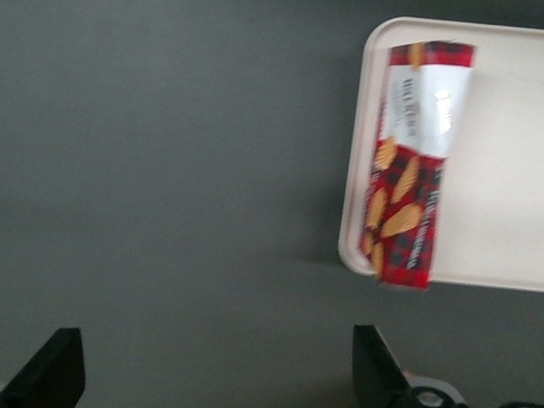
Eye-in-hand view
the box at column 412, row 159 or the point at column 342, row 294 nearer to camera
the box at column 412, row 159
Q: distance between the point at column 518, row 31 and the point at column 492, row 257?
9.1 in
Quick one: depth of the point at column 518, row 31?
17.8 in
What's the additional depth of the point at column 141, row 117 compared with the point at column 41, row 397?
14.0 in
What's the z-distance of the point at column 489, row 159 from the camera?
19.0 in
